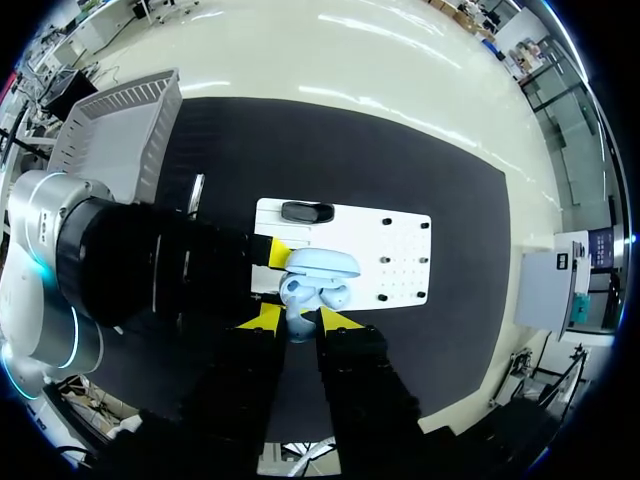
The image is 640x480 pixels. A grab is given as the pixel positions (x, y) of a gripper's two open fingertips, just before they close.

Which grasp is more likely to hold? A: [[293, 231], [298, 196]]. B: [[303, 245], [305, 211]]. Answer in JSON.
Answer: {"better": "A", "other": "finger_hits_object"}

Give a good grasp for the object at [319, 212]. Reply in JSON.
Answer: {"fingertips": [[304, 231], [306, 198]]}

